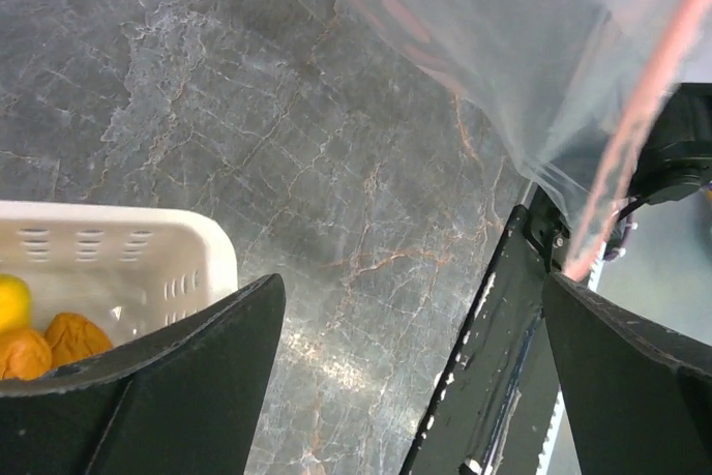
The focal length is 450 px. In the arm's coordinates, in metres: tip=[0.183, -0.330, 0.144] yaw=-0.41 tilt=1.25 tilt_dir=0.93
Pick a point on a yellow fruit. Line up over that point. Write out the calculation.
Yellow fruit: pixel (17, 353)
Spot straight below the gripper: (277, 317)
Offset right in the image ≈ -0.106 m
Offset up in the image ≈ -0.022 m
Image right, in the arm's axes = (cos(yaw), sin(yaw)) = (cos(-0.41), sin(-0.41)) = (0.917, -0.399)
Image up, in the arm's axes = (-sin(yaw), cos(yaw)) = (0.399, 0.917)
Move = offset right × image right + offset up × image up = -0.106 × (0.917, -0.399) + (-0.022) × (0.399, 0.917) = (-0.106, 0.022) m
New position = tip + move = (0.183, -0.330) + (-0.106, 0.022) = (0.077, -0.308) m
Length of the move = √((-0.106)² + 0.022²) = 0.108 m
Already lined up (within 0.02 m)? 0.108 ≥ 0.02, so no
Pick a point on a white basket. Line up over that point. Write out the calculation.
White basket: pixel (129, 267)
Spot straight below the gripper: (277, 317)
Offset right in the image ≈ -0.076 m
Offset up in the image ≈ 0.017 m
Image right, in the arm's axes = (cos(yaw), sin(yaw)) = (cos(-0.41), sin(-0.41)) = (0.917, -0.399)
Image up, in the arm's axes = (-sin(yaw), cos(yaw)) = (0.399, 0.917)
Move = offset right × image right + offset up × image up = -0.076 × (0.917, -0.399) + 0.017 × (0.399, 0.917) = (-0.063, 0.046) m
New position = tip + move = (0.183, -0.330) + (-0.063, 0.046) = (0.120, -0.284) m
Length of the move = √((-0.063)² + 0.046²) = 0.078 m
Already lined up (within 0.02 m)? 0.078 ≥ 0.02, so no
